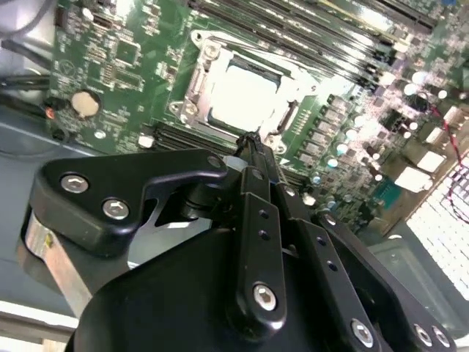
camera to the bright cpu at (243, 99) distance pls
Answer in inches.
About 8.8 inches.
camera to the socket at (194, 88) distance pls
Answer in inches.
About 8.7 inches.
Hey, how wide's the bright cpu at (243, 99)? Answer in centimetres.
About 4.8 centimetres.
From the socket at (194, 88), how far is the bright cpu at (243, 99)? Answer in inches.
About 1.5 inches.
